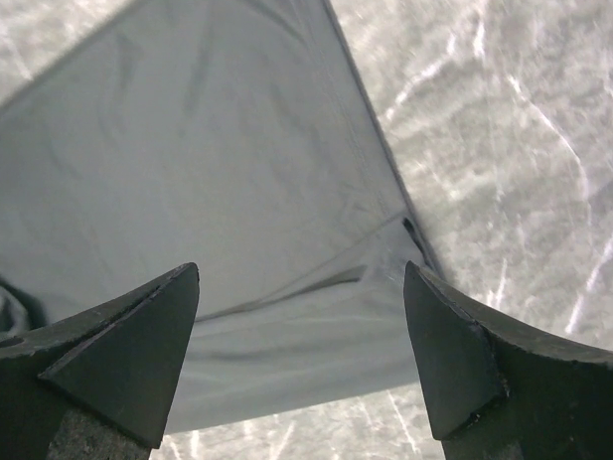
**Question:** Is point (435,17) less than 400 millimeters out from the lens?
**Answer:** Yes

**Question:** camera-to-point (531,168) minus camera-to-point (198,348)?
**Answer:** About -95 millimeters

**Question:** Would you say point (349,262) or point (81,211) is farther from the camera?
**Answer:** Point (81,211)

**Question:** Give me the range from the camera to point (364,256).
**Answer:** About 270 millimeters

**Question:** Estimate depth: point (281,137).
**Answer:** About 278 millimeters

